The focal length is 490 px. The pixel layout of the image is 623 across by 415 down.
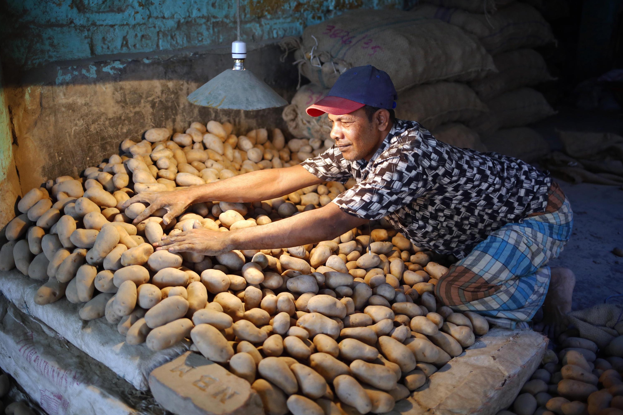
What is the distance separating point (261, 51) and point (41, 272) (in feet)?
6.63

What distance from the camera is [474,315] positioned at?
86.6 inches

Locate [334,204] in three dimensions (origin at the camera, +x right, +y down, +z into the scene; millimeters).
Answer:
(96, -13, 2002)

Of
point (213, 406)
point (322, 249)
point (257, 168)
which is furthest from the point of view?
point (257, 168)

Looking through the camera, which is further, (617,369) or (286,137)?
(286,137)

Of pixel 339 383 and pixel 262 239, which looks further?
pixel 262 239

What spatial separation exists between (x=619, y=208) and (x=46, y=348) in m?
4.01

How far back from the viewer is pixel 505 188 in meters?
2.31

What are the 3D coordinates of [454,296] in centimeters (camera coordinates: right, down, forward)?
(65, 41, 222)

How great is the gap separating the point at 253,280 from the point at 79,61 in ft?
5.08

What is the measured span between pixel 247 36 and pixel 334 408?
2535 mm

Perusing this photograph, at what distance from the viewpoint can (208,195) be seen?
246cm

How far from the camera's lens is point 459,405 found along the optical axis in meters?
1.73

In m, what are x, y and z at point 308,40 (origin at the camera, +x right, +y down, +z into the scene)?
(-0.02, -1.14, 3.33)

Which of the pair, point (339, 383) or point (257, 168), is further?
point (257, 168)

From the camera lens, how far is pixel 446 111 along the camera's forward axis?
3.62m

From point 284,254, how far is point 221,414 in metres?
0.97

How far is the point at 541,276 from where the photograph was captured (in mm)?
2341

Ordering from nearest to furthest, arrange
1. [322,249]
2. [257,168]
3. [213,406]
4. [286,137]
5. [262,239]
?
[213,406] → [262,239] → [322,249] → [257,168] → [286,137]

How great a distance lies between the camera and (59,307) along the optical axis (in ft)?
6.79

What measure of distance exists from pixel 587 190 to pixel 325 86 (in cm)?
253

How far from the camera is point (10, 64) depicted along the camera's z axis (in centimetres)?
233

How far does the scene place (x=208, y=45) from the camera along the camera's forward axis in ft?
10.2
